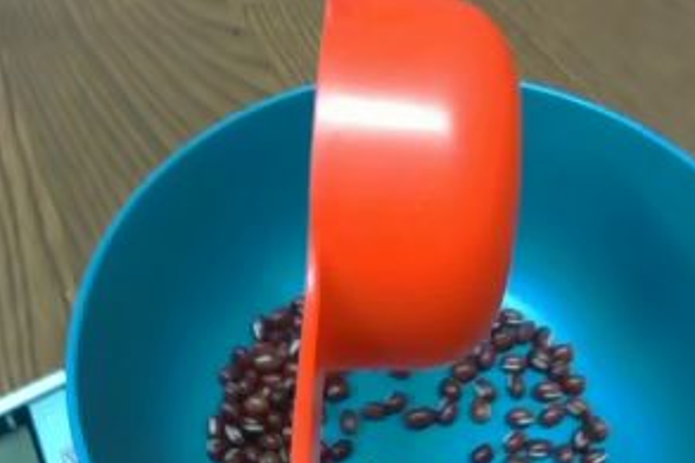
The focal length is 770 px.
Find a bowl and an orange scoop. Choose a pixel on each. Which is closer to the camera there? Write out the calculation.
Bowl: at (653, 271), depth ≈ 21.4 cm
Orange scoop: at (416, 112), depth ≈ 10.1 cm
Depths: 10.1 < 21.4
Closer: orange scoop
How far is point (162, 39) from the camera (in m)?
0.39
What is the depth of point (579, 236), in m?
0.23
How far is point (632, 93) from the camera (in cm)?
37.3
